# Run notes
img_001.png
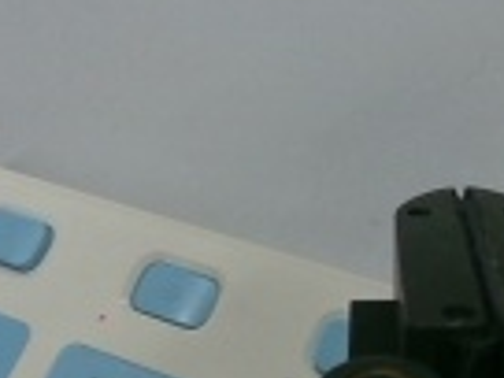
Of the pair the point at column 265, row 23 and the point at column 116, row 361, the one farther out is the point at column 265, row 23.
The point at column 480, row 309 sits 7.9cm from the camera.
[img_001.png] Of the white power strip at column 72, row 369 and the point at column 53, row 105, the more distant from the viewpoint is the point at column 53, row 105.
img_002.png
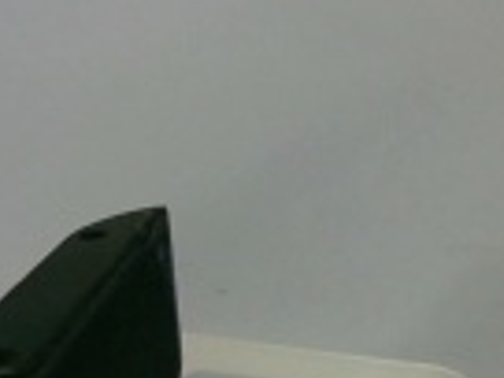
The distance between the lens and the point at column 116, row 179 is 22.8cm.
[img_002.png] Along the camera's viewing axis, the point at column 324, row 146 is 22.3cm out.
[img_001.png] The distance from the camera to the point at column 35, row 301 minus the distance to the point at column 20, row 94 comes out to -7.1cm.
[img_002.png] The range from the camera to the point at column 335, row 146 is 22.3cm.
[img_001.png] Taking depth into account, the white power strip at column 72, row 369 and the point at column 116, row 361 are 0.9cm apart.
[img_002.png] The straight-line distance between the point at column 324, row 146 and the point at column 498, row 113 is 5.0cm.
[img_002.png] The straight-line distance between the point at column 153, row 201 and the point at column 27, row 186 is 3.6cm.
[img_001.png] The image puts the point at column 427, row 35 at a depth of 22.0cm.
